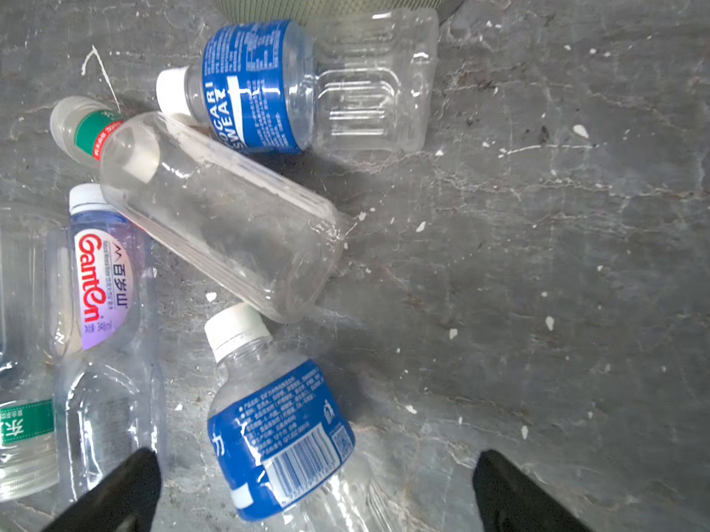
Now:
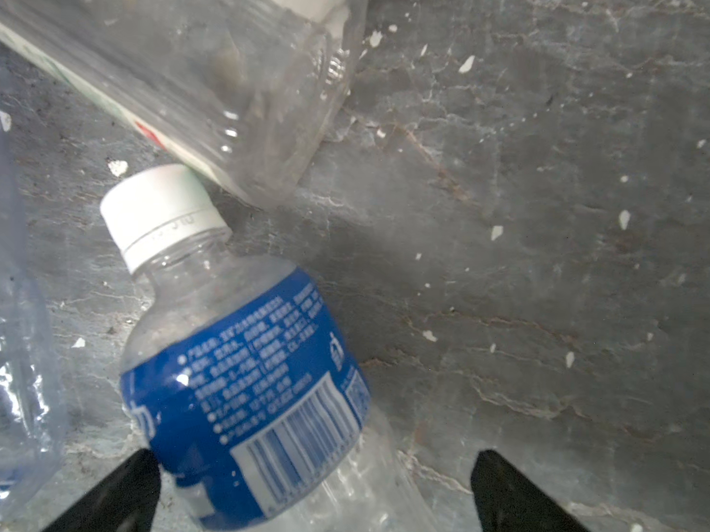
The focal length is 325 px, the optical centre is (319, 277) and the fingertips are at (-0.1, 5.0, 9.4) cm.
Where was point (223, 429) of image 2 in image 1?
[259, 449]
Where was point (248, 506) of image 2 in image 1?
[270, 499]
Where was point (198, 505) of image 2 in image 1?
[243, 499]
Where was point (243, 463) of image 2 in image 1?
[269, 470]
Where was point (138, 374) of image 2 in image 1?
[217, 418]
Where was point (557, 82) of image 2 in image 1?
[483, 233]
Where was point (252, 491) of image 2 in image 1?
[273, 489]
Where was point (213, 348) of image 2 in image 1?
[256, 403]
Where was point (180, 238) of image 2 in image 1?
[244, 343]
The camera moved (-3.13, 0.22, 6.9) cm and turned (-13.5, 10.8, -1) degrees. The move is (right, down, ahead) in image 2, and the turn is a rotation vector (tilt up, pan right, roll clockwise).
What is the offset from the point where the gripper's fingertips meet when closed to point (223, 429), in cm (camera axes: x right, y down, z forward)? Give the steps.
Match in image 1: (259, 449)
Lens distortion: small, but non-square pixels can throw off triangulation
Depth by eye ≈ 7.4 cm
Right of the camera ≈ -2.2 cm
Down from the camera ≈ 3.3 cm
From the fingertips = (right, down, depth) - fingertips = (-2.2, 3.3, 7.4) - (-0.1, 5.0, 9.4) = (-2.1, -1.7, -2.0) cm
Is that point where the fingertips would close? no
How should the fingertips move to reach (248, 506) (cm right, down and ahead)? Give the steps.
Match in image 1: (270, 499)
Lens distortion: small
With the camera's turn undone = (270, 499) rotated by (13.5, -10.8, 1) degrees = (212, 406)
Disparity in y = 406 - 506 = -100 px
Pixels from centre = 406 - 277 = 129 px
Depth = (focal length × move down - pixels from centre × move ahead) / disparity = (325 × 0.22 - 129 × 6.9) / (-100) = (71.5 - 890.1) / (-100) = -818.6 / (-100) = 8.2 cm
Right of the camera ≈ -1.8 cm
Down from the camera ≈ 5.4 cm
From the fingertips = (right, down, depth) - fingertips = (-1.8, 5.4, 8.2) - (-0.1, 5.0, 9.4) = (-1.7, 0.4, -1.2) cm
Is that point where the fingertips would close? yes
